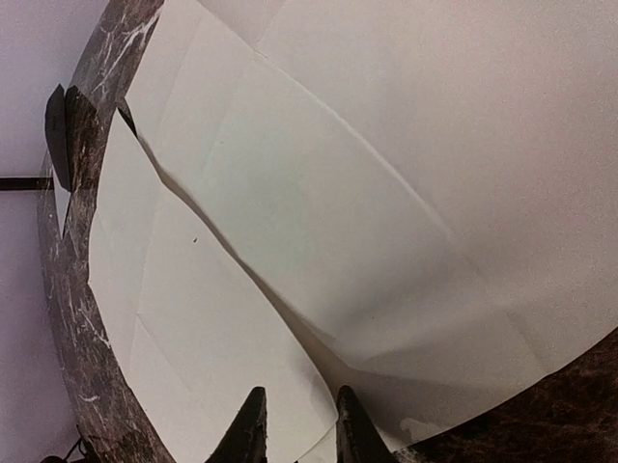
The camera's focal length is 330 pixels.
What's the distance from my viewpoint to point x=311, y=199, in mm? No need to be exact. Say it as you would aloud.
one hundred one millimetres

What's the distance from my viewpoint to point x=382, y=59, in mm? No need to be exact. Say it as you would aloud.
eighty-two millimetres

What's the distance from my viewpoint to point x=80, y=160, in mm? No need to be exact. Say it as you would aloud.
three hundred five millimetres

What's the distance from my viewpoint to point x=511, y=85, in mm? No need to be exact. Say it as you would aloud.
sixty-one millimetres

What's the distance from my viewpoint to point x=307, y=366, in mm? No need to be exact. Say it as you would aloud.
one hundred six millimetres

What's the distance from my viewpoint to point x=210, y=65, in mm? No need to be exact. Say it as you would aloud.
one hundred thirty-four millimetres

